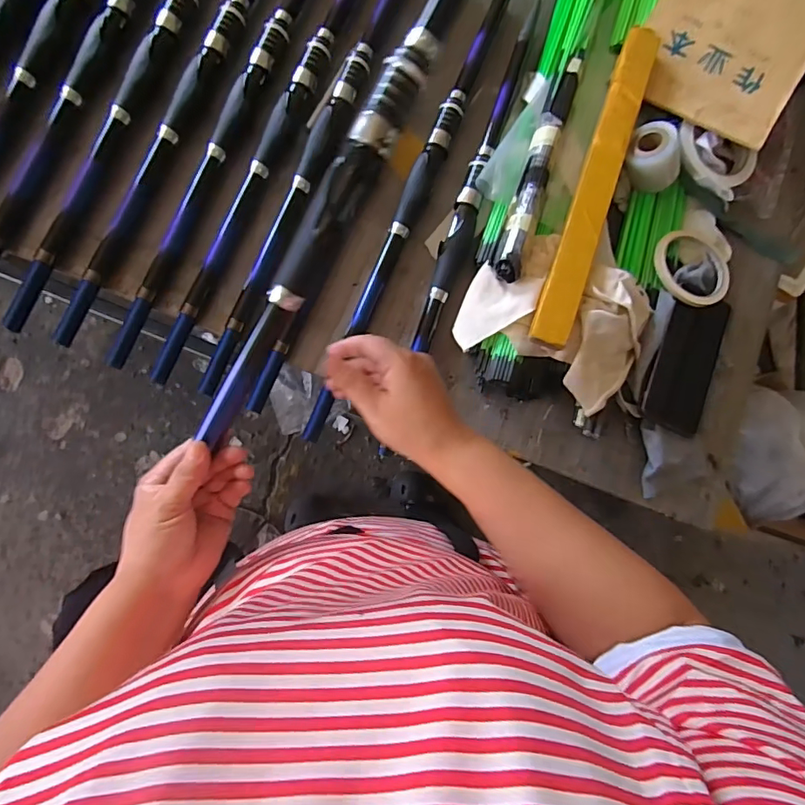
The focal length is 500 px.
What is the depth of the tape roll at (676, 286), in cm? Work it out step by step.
Edge pixels: (692, 232), (692, 307)
True size ≈ 8.4 cm
Size in the image = 307 - 232 = 75 px
Depth = focal length · true size / size in the image = 500 · 8.4 / 75 = 56.0 cm
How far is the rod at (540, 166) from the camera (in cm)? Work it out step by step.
Edge pixels: (577, 50), (501, 280)
True size ≈ 25.7 cm
Size in the image = √((577 - 501)² + (280 - 50)²) = 242 px
Depth = focal length · true size / size in the image = 500 · 25.7 / 242 = 53.1 cm
